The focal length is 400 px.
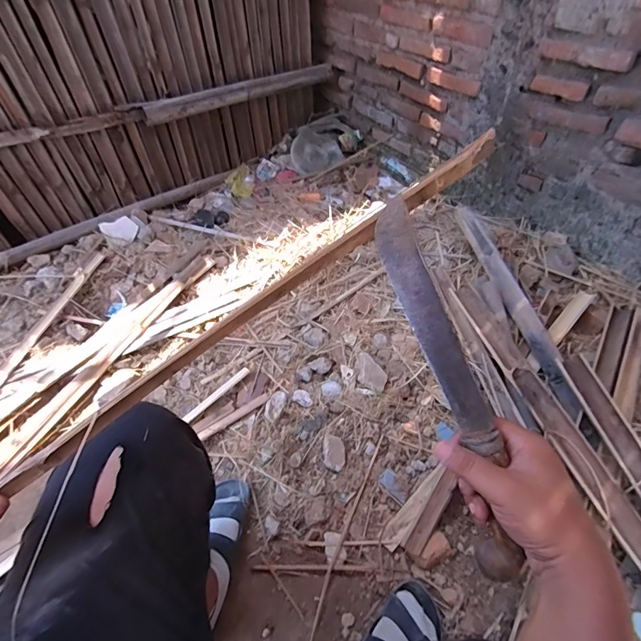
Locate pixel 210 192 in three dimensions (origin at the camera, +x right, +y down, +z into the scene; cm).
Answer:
(-43.8, -51.2, 158.9)

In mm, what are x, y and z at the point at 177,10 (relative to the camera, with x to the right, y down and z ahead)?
(-468, -1015, 1300)

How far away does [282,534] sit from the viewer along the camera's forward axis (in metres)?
0.787

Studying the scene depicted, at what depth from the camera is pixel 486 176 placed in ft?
4.464

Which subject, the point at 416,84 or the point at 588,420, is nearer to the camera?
the point at 588,420

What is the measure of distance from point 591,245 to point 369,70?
108.6 centimetres

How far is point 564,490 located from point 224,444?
74.0 centimetres

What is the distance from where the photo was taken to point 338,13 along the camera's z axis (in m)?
1.638

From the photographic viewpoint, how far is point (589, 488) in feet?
2.415

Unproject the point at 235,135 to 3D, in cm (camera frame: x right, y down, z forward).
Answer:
(-34.4, -75.1, 161.5)

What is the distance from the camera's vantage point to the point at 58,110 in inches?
47.84

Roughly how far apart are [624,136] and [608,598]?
123.7 centimetres

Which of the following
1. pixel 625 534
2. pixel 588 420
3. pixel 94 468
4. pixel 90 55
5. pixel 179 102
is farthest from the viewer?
pixel 179 102

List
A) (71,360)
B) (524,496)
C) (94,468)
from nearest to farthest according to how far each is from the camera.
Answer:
(524,496) < (94,468) < (71,360)

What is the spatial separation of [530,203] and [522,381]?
734mm

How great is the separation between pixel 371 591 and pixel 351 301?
69.2 centimetres

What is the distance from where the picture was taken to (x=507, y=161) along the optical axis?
4.248ft

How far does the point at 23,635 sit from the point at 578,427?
3.072 feet

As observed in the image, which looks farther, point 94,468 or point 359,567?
point 359,567

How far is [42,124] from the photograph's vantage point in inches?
47.04

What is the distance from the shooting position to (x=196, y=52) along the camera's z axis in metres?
1.394

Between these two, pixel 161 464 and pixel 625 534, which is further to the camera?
pixel 625 534

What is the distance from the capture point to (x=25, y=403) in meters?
0.979
